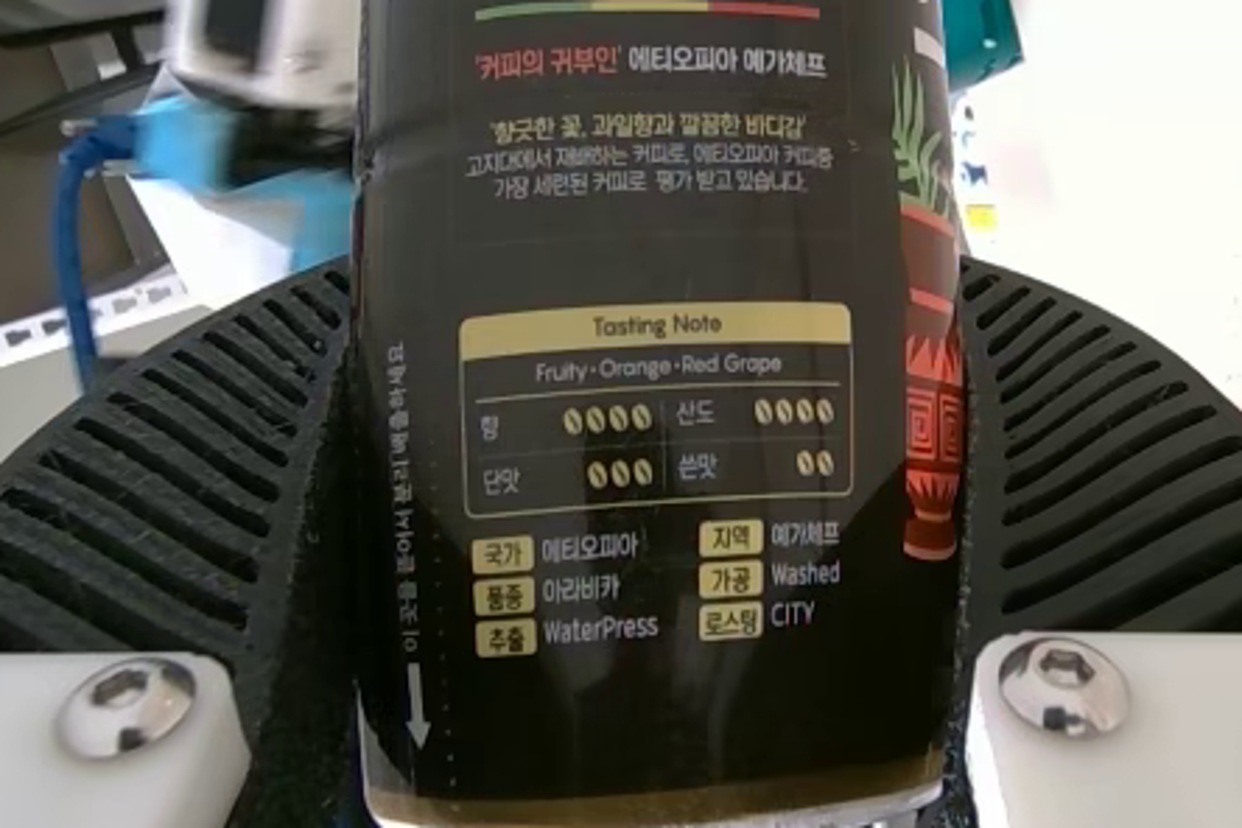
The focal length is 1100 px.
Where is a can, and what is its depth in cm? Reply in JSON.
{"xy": [661, 365], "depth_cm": 8.8}
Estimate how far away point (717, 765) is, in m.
0.09
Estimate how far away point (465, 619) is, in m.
0.09
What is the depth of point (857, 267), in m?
0.09
